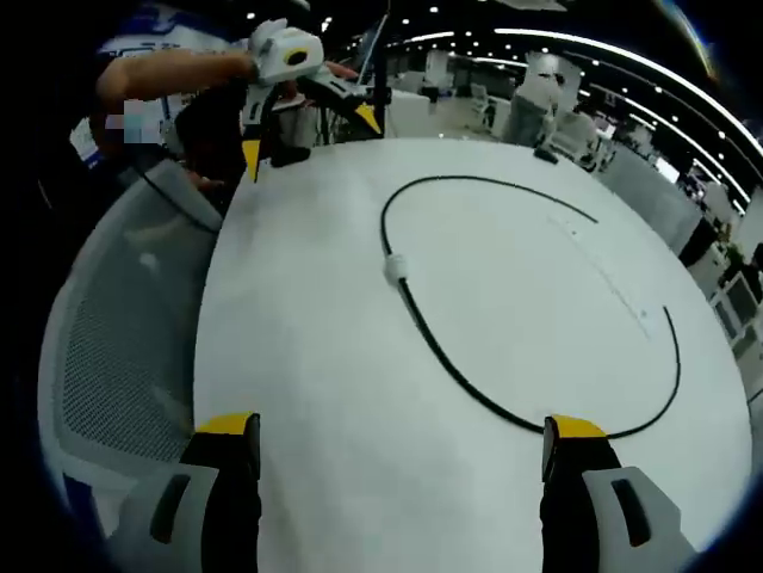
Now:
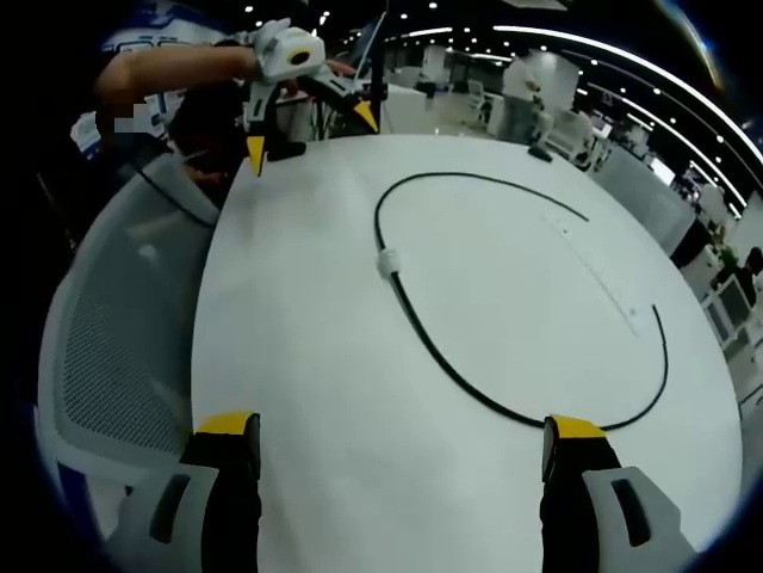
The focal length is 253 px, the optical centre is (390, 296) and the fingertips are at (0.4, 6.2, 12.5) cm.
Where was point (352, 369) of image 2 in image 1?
[359, 374]
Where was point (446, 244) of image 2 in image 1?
[453, 248]
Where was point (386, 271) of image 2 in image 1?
[393, 277]
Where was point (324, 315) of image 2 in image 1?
[331, 321]
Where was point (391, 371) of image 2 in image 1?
[399, 377]
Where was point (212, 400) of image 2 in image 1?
[215, 405]
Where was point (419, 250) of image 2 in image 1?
[426, 253]
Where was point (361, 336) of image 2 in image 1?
[369, 341]
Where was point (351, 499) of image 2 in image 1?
[356, 502]
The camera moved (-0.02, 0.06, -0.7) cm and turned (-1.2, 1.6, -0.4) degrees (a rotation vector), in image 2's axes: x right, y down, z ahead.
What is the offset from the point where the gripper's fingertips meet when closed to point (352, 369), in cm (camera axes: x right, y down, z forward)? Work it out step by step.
Same point in image 1: (359, 374)
Lens distortion: small
With the camera's turn undone = (359, 374) rotated by (1.2, -1.6, 0.4) degrees = (351, 368)
Disparity in x = 351 - 352 = -1 px, too small to triangulate
Estimated depth ≈ 21.3 cm
Right of the camera ≈ -3.4 cm
Down from the camera ≈ 6.4 cm
Offset = (right, down, depth) - fingertips = (-3.4, 6.4, 21.3) - (0.4, 6.2, 12.5) = (-3.8, 0.2, 8.8) cm
Between the fingers? no
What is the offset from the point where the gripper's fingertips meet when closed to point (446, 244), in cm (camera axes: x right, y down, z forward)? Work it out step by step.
Same point in image 1: (453, 248)
Lens distortion: small
With the camera's turn undone = (453, 248) rotated by (1.2, -1.6, 0.4) degrees = (446, 243)
Disparity in y = 243 - 244 = -1 px, too small to triangulate
Estimated depth ≈ 32.6 cm
Right of the camera ≈ 7.4 cm
Down from the camera ≈ -7.0 cm
Offset = (right, down, depth) - fingertips = (7.4, -7.0, 32.6) - (0.4, 6.2, 12.5) = (7.0, -13.2, 20.1) cm
Between the fingers? no
